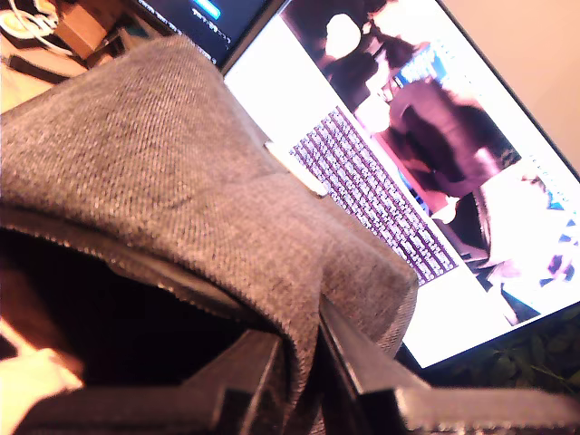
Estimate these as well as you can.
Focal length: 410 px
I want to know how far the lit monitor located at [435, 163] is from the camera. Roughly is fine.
About 54 cm
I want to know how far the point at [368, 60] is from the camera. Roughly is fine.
About 54 cm
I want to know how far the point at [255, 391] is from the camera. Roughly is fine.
About 8 cm
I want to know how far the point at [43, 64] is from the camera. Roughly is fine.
About 61 cm
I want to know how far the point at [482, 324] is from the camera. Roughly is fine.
About 56 cm
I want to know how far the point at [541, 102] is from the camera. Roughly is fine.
About 49 cm
